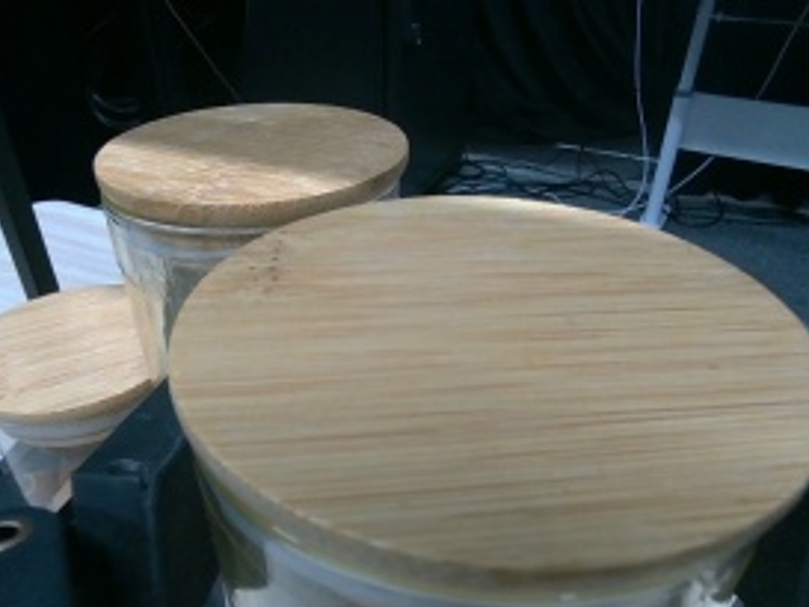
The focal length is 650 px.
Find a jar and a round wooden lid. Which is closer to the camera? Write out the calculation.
Jar: pixel (48, 368), depth ~ 18.0 cm
Round wooden lid: pixel (250, 167), depth ~ 12.9 cm
Comparison: 12.9 < 18.0
Closer: round wooden lid
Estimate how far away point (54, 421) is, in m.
0.17
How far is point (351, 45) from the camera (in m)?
1.48
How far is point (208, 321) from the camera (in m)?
0.07
